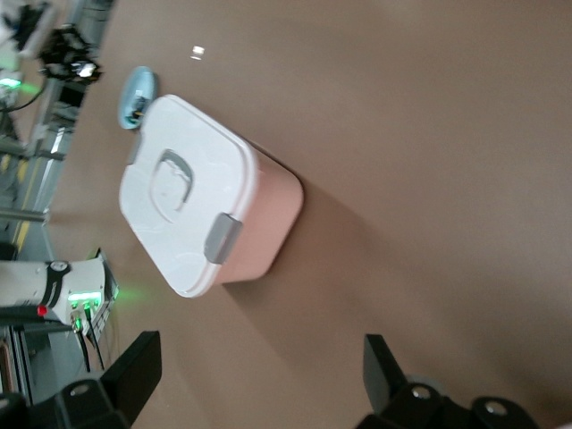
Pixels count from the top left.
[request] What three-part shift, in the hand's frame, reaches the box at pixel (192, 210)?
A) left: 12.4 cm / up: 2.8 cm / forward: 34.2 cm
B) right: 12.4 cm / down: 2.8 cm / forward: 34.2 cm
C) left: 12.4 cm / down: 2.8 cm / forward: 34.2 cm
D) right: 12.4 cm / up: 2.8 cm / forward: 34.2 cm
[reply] A
